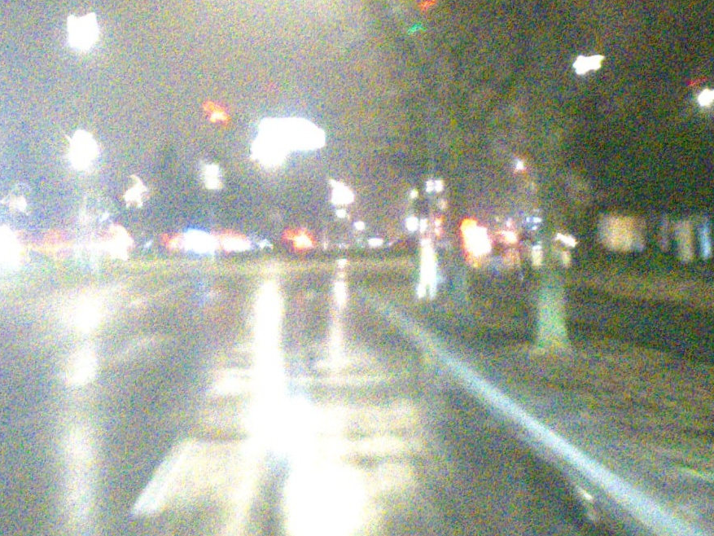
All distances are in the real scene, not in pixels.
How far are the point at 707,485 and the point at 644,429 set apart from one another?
269 centimetres

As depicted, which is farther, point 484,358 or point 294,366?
point 294,366

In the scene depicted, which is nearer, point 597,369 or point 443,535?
point 443,535

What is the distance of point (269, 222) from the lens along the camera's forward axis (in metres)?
53.9

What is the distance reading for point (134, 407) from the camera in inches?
507

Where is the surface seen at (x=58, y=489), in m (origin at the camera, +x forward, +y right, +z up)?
(8.79, -2.00, -1.41)

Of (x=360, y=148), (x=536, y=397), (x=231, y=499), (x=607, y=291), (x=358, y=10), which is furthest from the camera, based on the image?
(x=360, y=148)

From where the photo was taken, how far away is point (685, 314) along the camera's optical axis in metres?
25.8

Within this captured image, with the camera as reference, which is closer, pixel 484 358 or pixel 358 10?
pixel 484 358

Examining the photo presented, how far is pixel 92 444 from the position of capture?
1068 centimetres

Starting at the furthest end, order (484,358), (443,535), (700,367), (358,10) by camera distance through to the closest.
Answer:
(358,10)
(484,358)
(700,367)
(443,535)

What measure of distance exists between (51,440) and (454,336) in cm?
1146

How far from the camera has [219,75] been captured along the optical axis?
53.4 meters

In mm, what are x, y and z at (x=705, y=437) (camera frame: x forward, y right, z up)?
(10431, 2739, -1262)

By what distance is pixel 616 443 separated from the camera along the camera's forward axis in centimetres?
988

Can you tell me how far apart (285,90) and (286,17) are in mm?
2798

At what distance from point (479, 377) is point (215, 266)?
63.8 meters

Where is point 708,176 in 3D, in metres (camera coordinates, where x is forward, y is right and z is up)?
(30.03, 7.98, 1.99)

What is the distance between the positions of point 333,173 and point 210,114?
5.51 m

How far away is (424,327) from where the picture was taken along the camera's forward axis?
24.2 m

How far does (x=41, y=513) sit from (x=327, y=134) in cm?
4643

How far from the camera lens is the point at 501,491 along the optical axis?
350 inches

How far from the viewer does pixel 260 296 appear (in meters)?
54.0
